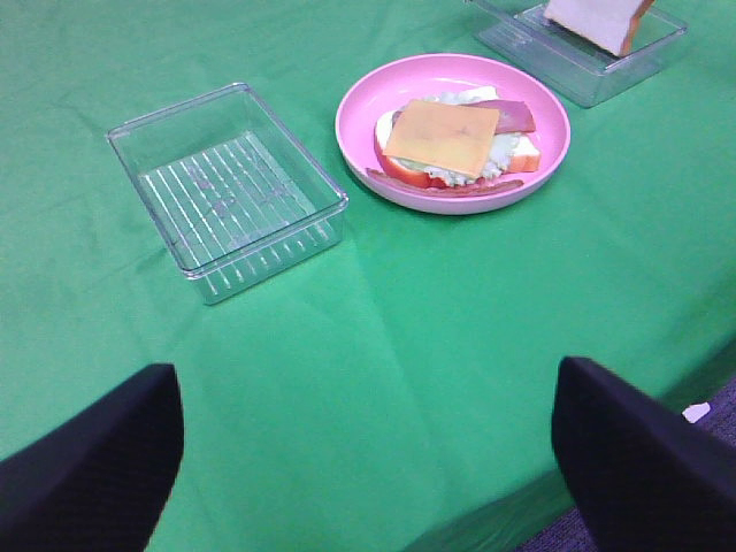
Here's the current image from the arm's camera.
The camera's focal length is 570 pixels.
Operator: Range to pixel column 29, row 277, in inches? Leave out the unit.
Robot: 17.7
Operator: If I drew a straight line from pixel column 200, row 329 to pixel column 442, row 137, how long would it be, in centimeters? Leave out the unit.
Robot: 26.0
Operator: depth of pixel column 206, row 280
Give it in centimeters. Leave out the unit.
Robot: 40.8
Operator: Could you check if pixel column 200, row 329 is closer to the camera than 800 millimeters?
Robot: yes
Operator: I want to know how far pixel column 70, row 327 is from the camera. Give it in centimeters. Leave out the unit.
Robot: 42.0
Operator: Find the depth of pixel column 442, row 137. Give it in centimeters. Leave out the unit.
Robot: 50.2
